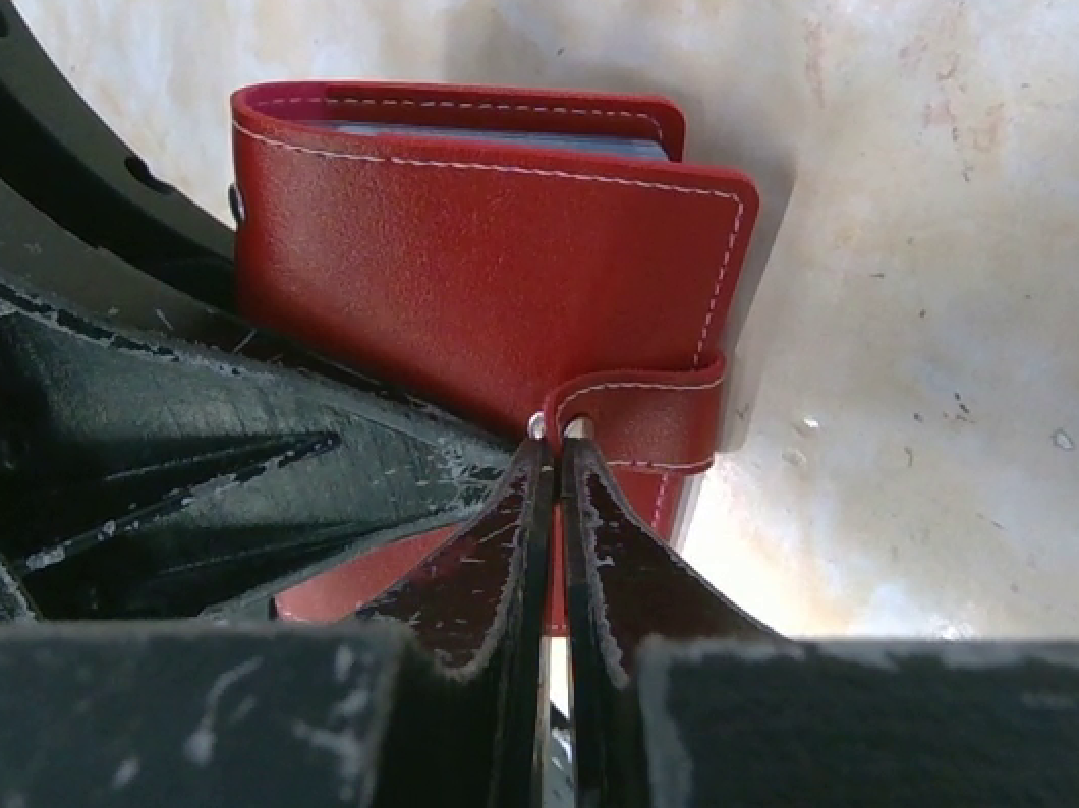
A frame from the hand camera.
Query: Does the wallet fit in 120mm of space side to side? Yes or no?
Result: yes
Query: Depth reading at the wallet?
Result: approximately 135mm
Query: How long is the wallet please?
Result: approximately 85mm
